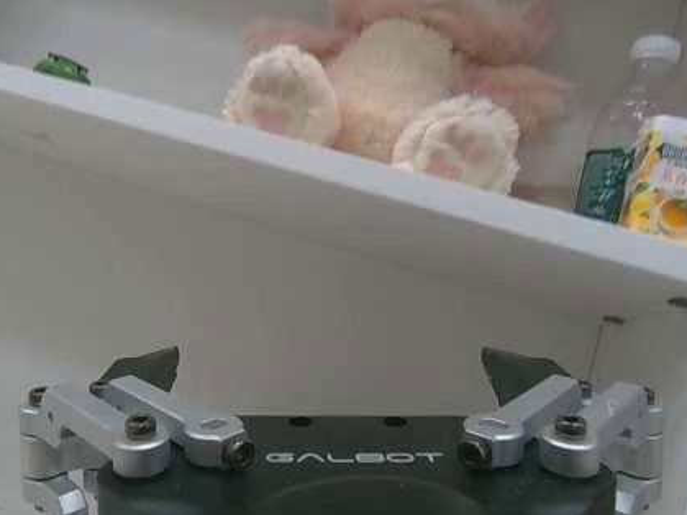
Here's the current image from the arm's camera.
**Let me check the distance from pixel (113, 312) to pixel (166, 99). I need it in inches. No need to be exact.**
9

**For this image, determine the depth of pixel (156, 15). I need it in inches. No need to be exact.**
26

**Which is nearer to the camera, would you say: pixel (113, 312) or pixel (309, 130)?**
pixel (309, 130)

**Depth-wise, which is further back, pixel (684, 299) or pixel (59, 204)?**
pixel (59, 204)

